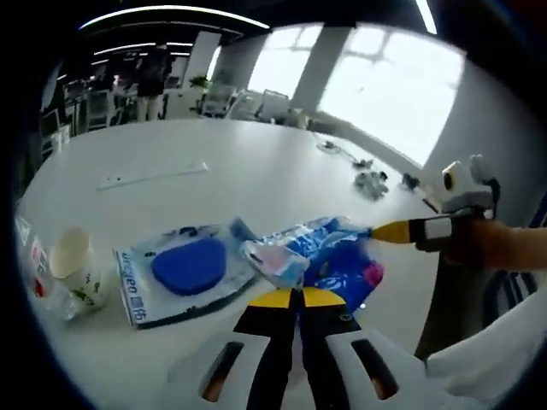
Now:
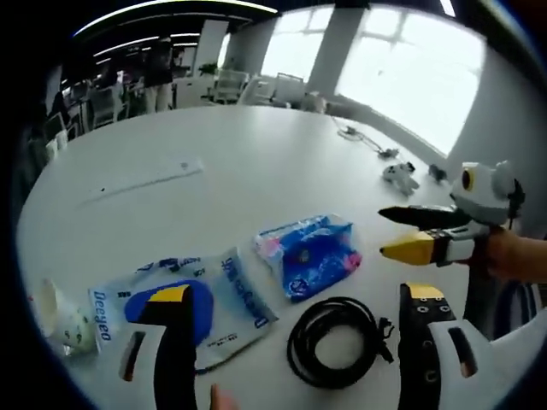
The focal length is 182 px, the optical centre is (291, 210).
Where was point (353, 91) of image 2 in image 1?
[334, 108]
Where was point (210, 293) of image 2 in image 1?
[223, 247]
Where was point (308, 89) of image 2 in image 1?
[292, 105]
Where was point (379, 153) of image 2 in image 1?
[354, 163]
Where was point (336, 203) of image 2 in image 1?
[313, 198]
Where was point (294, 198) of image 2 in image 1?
[280, 193]
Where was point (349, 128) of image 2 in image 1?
[328, 143]
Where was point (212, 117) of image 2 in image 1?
[208, 128]
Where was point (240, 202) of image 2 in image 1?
[240, 193]
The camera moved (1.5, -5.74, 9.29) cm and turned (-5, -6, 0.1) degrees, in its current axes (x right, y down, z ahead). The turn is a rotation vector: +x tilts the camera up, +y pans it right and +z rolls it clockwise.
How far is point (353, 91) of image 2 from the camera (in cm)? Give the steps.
In image 1: (334, 108)
Lens distortion: too large to triangulate
Depth by eye: about 195.8 cm
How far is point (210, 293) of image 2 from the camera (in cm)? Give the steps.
In image 1: (223, 247)
Lens distortion: too large to triangulate
Depth by eye: about 16.5 cm
